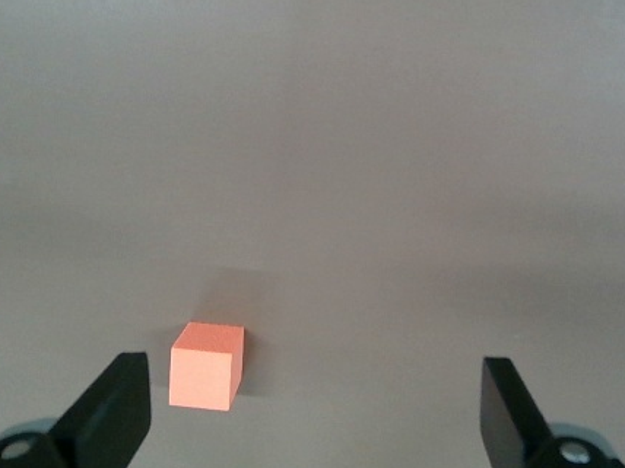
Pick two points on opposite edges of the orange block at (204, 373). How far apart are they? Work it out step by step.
True span ≈ 8.1 cm
Edges: (202, 407), (209, 324)
Span in the image = √((209 - 202)² + (407 - 324)²) = 83 px
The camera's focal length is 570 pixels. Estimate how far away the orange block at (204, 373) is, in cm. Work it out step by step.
Depth = focal length · true span / span in the image = 570 · 8.1 / 83 = 55.6 cm
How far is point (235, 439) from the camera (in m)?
0.633
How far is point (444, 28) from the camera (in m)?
0.548
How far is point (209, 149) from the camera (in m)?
0.571
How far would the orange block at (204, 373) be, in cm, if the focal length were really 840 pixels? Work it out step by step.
Depth = focal length · true span / span in the image = 840 · 8.1 / 83 = 82.0 cm
